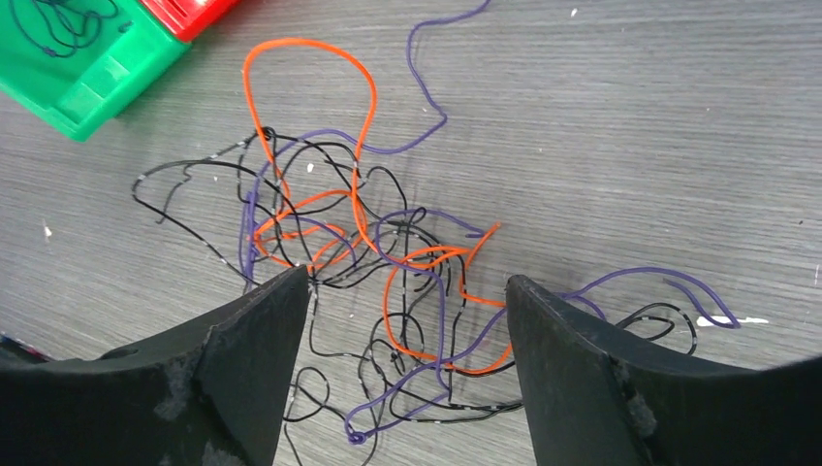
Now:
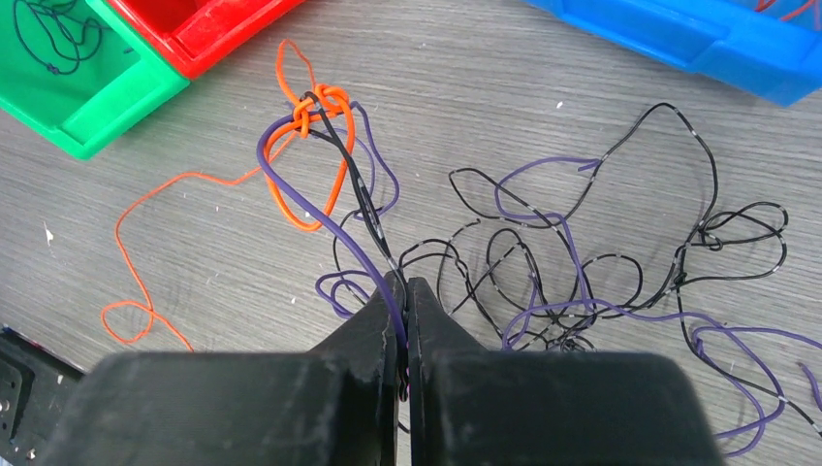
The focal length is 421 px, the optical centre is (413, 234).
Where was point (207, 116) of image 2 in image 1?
[204, 86]
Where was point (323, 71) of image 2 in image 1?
[320, 22]
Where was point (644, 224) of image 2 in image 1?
[684, 124]
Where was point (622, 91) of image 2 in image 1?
out of view
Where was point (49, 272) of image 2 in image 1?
[47, 270]
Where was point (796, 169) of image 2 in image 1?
out of view
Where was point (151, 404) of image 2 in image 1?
on the gripper
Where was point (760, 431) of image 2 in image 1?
out of view
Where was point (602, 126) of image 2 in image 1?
[624, 27]
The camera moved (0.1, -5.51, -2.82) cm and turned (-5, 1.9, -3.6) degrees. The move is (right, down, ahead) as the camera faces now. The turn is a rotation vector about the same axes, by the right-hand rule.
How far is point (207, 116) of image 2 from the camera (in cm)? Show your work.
In image 1: (204, 86)
Lens distortion: small
Corrected for the turn = (204, 86) rotated by (5, -1.9, 3.6) degrees = (190, 26)
Shift in y = 26 - 116 = -90 px
Pixels from centre = 26 - 234 = -208 px
Depth = (focal length * move down - pixels from centre * move ahead) / shift = (421 * (-5.51) - (-208) * (-2.82)) / (-90) = (-2319.71 - 586.56) / (-90) = -2906.27 / (-90) = 32.3 cm
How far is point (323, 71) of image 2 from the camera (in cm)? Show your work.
In image 1: (320, 22)
Lens distortion: small
Corrected for the turn = (320, 22) rotated by (5, -1.9, 3.6) degrees = (316, -34)
Shift in y = -34 - 71 = -105 px
Pixels from centre = -34 - 234 = -268 px
Depth = (focal length * move down - pixels from centre * move ahead) / shift = (421 * (-5.51) - (-268) * (-2.82)) / (-105) = (-2319.71 - 755.76) / (-105) = -3075.47 / (-105) = 29.3 cm
